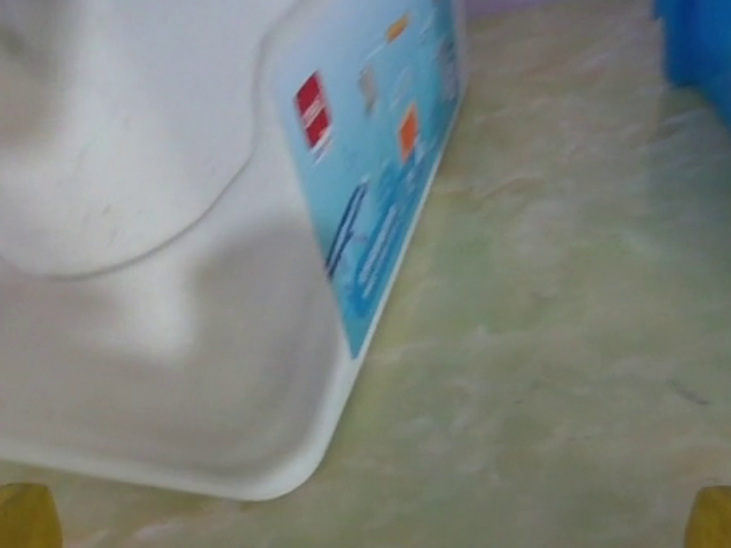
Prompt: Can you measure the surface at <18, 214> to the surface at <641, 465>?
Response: 161 mm

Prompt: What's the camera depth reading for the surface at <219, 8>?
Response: 120 mm

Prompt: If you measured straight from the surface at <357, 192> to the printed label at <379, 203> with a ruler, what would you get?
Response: 23 mm

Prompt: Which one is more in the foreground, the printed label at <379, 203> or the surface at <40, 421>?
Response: The surface at <40, 421>

